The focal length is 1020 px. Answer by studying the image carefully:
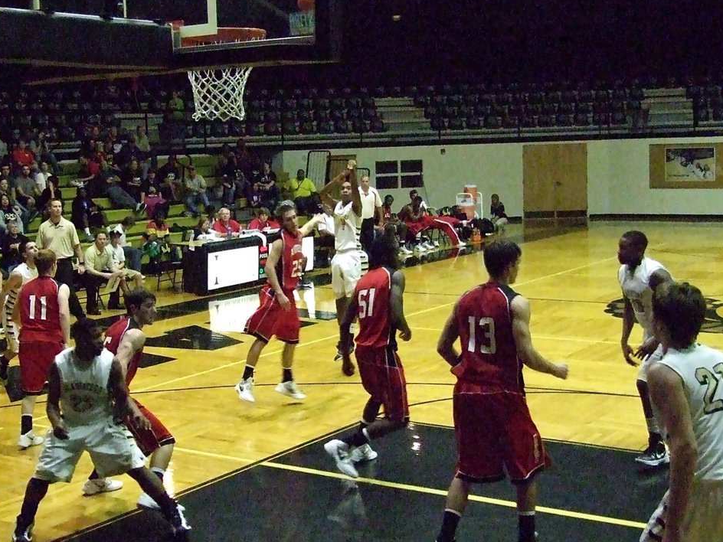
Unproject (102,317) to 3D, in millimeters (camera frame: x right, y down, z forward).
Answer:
(-3480, 622, 13574)

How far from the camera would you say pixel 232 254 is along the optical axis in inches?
626

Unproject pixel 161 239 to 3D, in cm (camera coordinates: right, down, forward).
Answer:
(-331, -51, 1680)

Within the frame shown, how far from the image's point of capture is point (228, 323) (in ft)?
42.6

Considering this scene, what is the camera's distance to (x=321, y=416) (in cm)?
827

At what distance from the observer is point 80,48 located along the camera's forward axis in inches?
259

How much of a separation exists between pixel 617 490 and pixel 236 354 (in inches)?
217

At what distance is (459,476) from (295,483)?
1843 millimetres

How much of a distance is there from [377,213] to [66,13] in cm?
593

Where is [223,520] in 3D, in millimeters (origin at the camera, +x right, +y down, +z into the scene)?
(-804, 1454, 5903)

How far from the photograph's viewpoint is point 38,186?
1737 centimetres

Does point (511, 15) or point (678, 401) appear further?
point (511, 15)

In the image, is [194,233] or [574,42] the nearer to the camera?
[194,233]

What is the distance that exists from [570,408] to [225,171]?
1501 centimetres

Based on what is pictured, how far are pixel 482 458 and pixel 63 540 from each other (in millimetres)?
2431

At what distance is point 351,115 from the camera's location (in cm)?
2773

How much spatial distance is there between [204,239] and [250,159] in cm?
739

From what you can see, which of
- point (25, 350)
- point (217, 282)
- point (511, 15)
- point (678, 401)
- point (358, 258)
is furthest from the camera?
point (511, 15)

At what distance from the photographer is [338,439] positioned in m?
7.18

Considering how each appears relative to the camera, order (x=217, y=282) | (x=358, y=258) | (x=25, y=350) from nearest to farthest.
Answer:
1. (x=25, y=350)
2. (x=358, y=258)
3. (x=217, y=282)

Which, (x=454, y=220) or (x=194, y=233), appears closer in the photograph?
(x=194, y=233)

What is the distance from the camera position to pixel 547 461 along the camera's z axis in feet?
16.6

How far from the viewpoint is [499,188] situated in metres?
28.8
